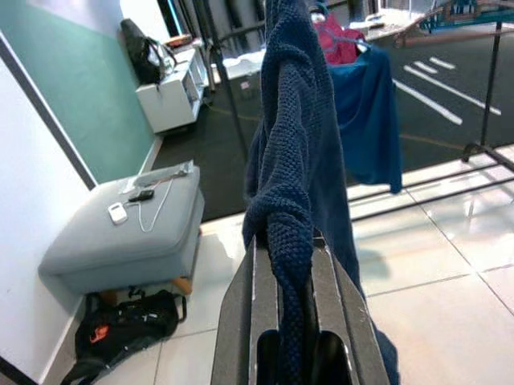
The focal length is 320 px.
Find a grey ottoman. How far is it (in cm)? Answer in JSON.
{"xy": [121, 236], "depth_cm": 106.8}
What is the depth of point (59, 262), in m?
1.077
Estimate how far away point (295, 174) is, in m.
0.089
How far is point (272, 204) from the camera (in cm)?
8.2
